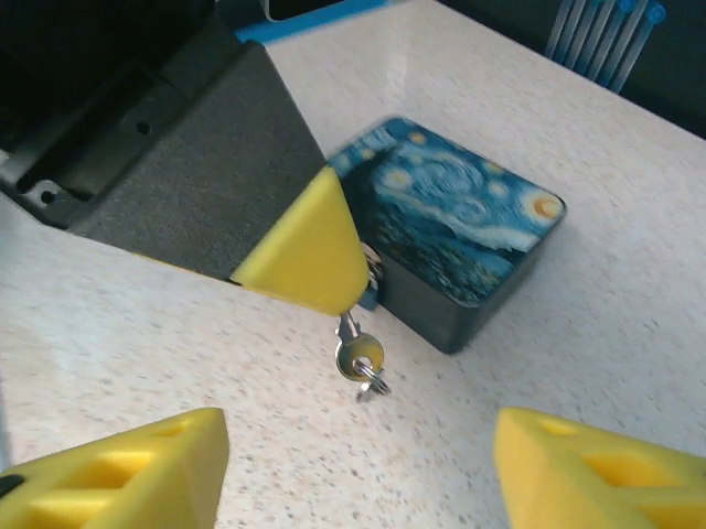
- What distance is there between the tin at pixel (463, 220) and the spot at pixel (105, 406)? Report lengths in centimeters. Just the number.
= 29.0
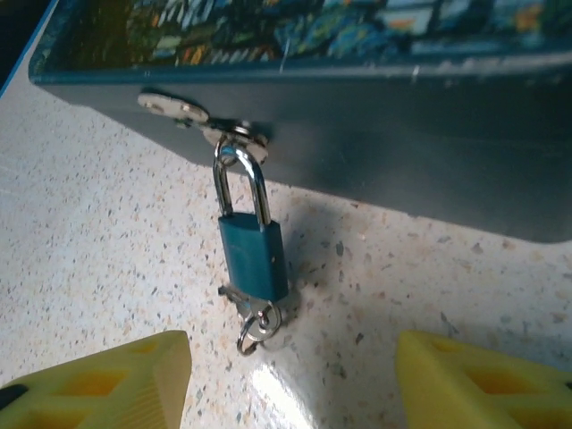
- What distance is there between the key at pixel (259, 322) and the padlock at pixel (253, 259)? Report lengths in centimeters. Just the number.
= 2.8
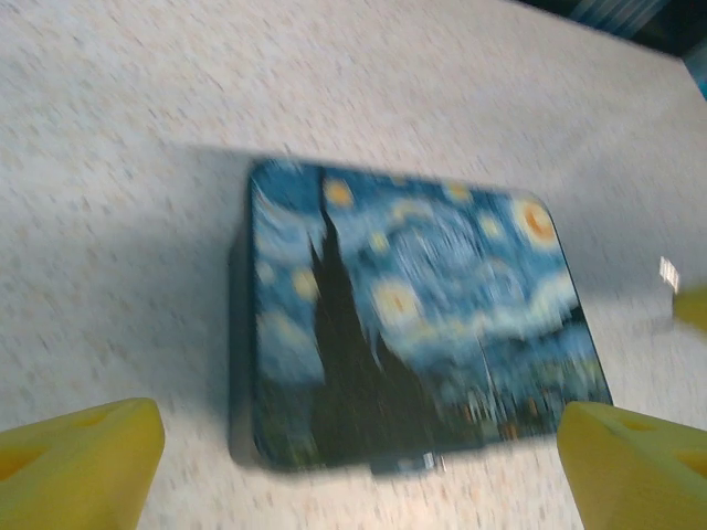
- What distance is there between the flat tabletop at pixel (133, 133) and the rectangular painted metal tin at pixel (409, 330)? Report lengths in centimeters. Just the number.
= 19.7
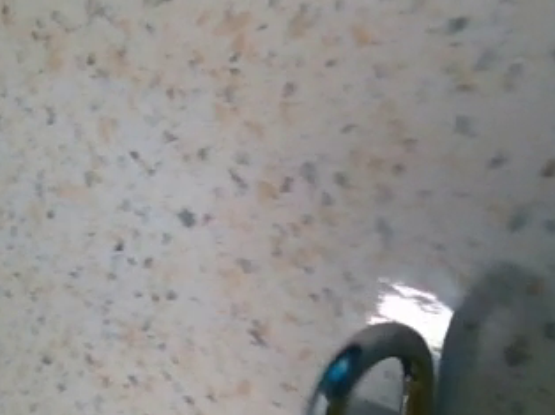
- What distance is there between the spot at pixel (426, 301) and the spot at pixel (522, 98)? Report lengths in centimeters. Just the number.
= 2.9
